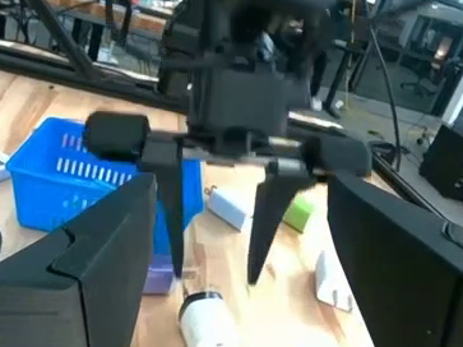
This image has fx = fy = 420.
Query: Which side of the fingers is the blue basket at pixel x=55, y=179 on, and how far over? [m] Round it.
Result: left: 0.13
Query: How far should I advance the hand so its fingertips are level with the blue basket? [m] Round it. Number only.
Result: 0.18
